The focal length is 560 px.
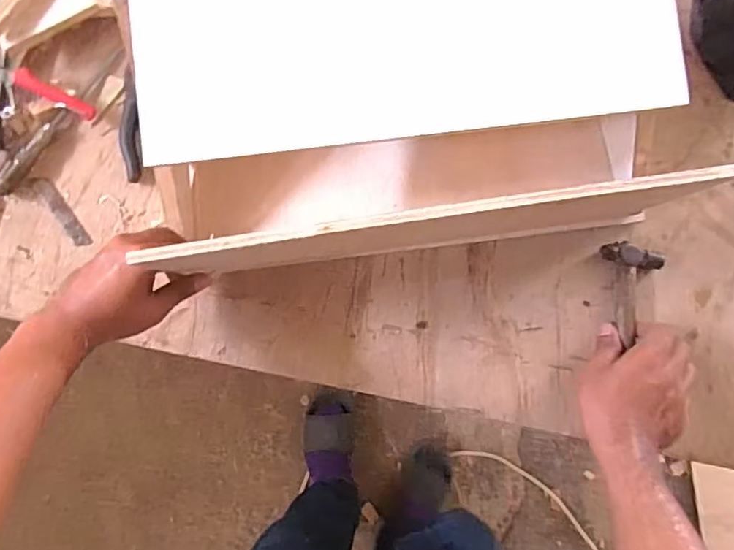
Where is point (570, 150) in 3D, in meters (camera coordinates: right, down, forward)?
(0.219, -0.137, 0.608)

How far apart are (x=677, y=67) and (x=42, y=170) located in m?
0.633

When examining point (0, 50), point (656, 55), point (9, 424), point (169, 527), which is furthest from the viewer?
point (169, 527)

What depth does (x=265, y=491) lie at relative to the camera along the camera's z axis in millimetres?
1301

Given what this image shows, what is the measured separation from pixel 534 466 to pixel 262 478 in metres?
0.599

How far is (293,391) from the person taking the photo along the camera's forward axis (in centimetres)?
132.7

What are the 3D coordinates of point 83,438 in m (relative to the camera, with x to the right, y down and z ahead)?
(-0.650, 0.369, 1.297)

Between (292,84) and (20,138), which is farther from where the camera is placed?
(20,138)

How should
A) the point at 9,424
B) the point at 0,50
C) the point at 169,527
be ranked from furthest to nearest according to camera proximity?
the point at 169,527, the point at 0,50, the point at 9,424

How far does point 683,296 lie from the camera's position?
61.8cm

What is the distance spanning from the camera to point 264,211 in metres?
0.611

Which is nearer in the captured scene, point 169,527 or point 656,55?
point 656,55

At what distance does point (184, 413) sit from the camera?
1.316m

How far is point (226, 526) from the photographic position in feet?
4.193

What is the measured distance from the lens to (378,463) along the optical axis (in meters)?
1.323

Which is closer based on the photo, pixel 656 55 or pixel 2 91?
pixel 656 55

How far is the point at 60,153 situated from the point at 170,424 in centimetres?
86.8

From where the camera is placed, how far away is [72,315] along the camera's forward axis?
451mm

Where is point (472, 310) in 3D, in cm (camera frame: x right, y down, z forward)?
(10.9, 3.5, 60.9)

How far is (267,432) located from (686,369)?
960 millimetres

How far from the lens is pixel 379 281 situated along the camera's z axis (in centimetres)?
60.7

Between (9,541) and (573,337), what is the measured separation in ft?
4.239

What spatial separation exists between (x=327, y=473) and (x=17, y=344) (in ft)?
3.245
